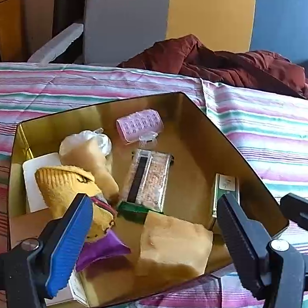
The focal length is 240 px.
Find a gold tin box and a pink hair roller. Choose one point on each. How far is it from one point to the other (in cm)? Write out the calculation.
Gold tin box: at (221, 142), depth ≈ 32.1 cm
Pink hair roller: at (138, 126), depth ≈ 36.1 cm
Gap in the image plane ≈ 11.9 cm
Depth gap = 36.1 − 32.1 = 4.0 cm
Straight-line distance = √(gap in the image plane² + depth gap²) = √(11.9² + 4.0²) = 12.6 cm
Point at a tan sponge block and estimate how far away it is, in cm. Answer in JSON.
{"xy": [175, 246], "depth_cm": 20.4}
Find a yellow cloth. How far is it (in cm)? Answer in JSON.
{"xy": [66, 184], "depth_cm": 19.3}
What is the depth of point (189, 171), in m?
0.335
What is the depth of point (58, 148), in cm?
35.7
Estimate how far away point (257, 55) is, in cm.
66.1
